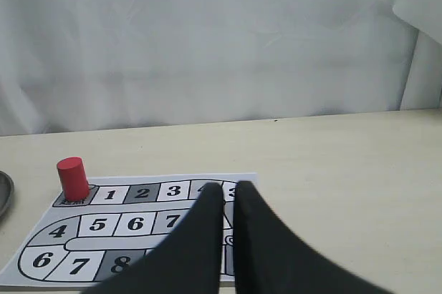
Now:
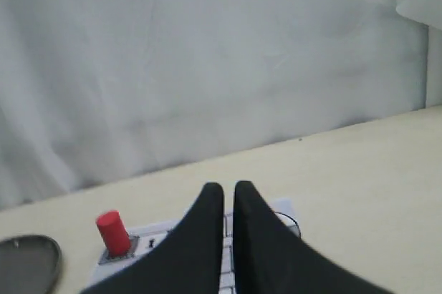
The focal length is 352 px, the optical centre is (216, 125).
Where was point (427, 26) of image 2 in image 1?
[418, 31]
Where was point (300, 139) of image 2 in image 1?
[276, 120]
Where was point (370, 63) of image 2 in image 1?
[357, 57]
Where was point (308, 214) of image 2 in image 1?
[272, 189]
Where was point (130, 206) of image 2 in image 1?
[94, 156]
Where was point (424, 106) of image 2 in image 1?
[398, 109]
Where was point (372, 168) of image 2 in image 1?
[340, 157]
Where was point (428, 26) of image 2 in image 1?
[418, 31]
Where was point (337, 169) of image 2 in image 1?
[307, 153]
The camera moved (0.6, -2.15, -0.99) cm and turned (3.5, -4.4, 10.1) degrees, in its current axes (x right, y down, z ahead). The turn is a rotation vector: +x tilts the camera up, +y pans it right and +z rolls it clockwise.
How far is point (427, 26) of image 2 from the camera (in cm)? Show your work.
Same point in image 1: (418, 31)
Lens distortion: small
Without the rotation = (418, 31) rotated by (-3.5, 4.4, -10.1) degrees = (433, 13)
Disparity in y = 13 - 26 = -13 px
Pixels from centre = 13 - 125 = -112 px
Depth = (focal length * move down - pixels from centre * move ahead) / disparity = (352 * (-2.15) - (-112) * (-0.99)) / (-13) = (-756.8 - 110.88) / (-13) = -867.68 / (-13) = 66.7 cm
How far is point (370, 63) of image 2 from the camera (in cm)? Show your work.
Same point in image 1: (357, 57)
Lens distortion: small
Without the rotation = (357, 57) rotated by (-3.5, 4.4, -10.1) degrees = (375, 51)
Disparity in y = 51 - 63 = -12 px
Pixels from centre = 51 - 125 = -74 px
Depth = (focal length * move down - pixels from centre * move ahead) / disparity = (352 * (-2.15) - (-74) * (-0.99)) / (-12) = (-756.8 - 73.26) / (-12) = -830.06 / (-12) = 69.2 cm
